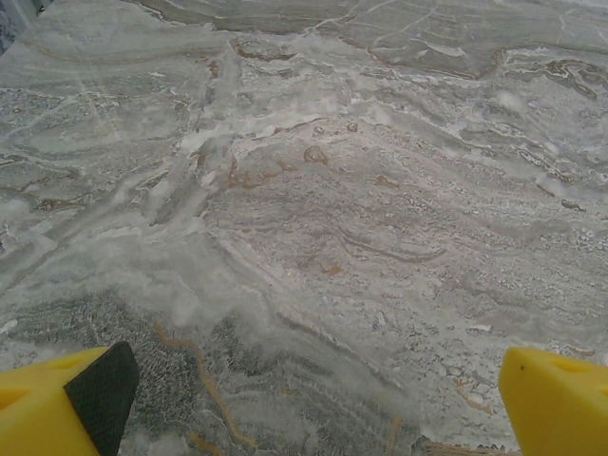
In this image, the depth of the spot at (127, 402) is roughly 9 centimeters.
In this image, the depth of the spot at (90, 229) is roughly 18 centimeters.
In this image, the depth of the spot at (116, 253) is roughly 18 centimeters.
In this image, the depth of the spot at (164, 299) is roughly 16 centimeters.
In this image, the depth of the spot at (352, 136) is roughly 23 centimeters.
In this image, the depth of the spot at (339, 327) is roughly 16 centimeters.
